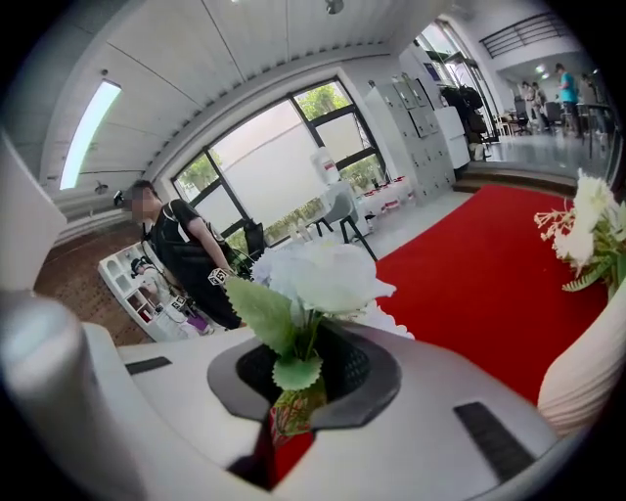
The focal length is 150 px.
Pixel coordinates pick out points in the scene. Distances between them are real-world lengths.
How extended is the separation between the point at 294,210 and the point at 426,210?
215.3 cm

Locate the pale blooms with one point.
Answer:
[322, 276]

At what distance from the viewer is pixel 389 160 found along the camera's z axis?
6.991 feet

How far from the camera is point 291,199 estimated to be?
2.545m

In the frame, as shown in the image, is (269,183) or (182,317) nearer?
(182,317)

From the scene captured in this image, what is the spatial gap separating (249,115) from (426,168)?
2.952 meters

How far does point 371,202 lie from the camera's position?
2076 mm

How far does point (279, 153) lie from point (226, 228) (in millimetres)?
1687

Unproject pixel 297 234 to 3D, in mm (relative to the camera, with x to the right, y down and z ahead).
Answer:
(-200, -208, 2538)

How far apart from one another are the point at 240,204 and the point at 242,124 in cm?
139.8

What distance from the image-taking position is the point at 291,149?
7.303 feet

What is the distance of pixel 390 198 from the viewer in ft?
6.722

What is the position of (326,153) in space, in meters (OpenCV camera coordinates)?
(0.217, -1.204, 1.720)

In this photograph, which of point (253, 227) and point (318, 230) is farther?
point (253, 227)

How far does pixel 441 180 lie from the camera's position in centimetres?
178.3

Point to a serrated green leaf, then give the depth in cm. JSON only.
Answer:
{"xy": [278, 373], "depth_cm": 7.3}

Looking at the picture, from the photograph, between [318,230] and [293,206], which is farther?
[293,206]

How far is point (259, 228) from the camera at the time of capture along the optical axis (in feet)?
7.540

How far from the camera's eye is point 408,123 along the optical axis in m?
1.479
